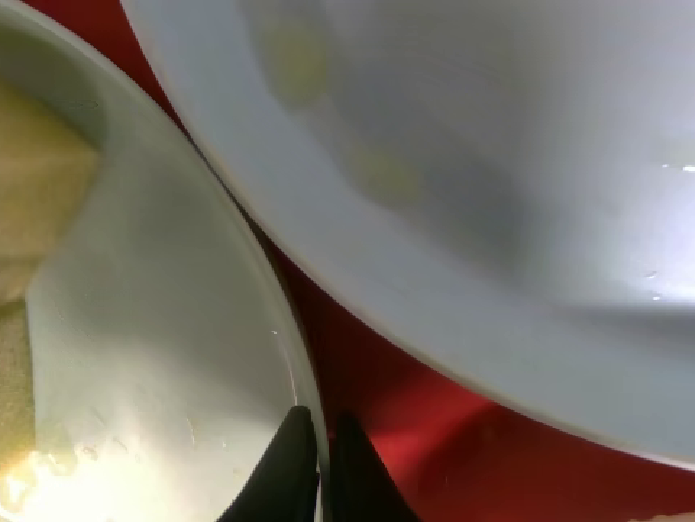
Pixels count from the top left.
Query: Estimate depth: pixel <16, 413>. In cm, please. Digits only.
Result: 11.4
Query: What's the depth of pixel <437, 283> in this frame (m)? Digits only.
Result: 0.080
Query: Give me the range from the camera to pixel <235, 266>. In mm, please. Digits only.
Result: 94
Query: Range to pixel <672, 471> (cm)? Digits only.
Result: 8.7
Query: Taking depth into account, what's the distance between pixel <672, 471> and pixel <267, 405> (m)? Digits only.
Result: 0.077
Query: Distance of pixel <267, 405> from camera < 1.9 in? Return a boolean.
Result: False
